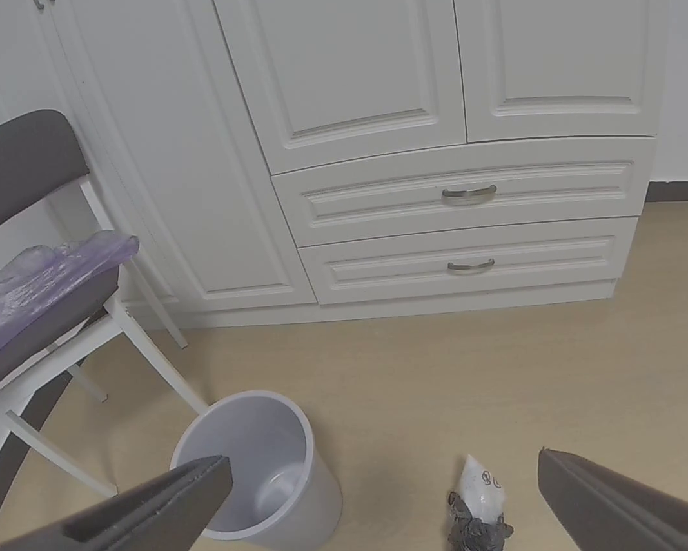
Does the spot at (240, 125) lie farther from the camera than the spot at (152, 304)?
(a) No
(b) Yes
-> (a) No
Tell me which of the spot at (344, 18) and the spot at (457, 144) is more distant from the lens.
(a) the spot at (457, 144)
(b) the spot at (344, 18)
-> (a) the spot at (457, 144)
Judging from the image, how far is the spot at (554, 330) from the spot at (152, 304)?
(a) 522 millimeters
(b) 1097 millimeters
(c) 248 millimeters
-> (b) 1097 millimeters
Could you check which is nearer to the camera, the spot at (208, 39) or the spot at (554, 330)?
(a) the spot at (554, 330)
(b) the spot at (208, 39)
-> (b) the spot at (208, 39)
